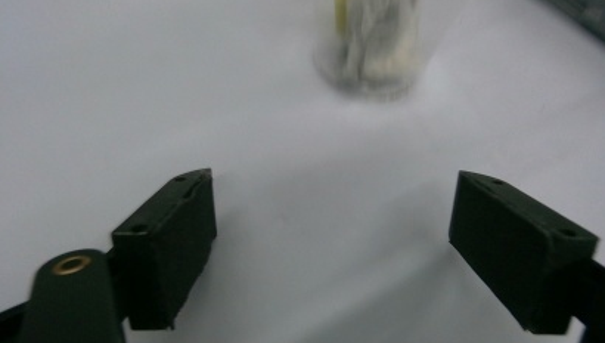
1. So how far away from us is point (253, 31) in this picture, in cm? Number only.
14.7
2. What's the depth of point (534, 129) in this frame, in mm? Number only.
127
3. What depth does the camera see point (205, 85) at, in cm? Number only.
13.1
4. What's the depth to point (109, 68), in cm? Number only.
13.2
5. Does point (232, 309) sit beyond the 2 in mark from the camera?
Yes.
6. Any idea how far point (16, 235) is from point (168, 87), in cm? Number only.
7.2
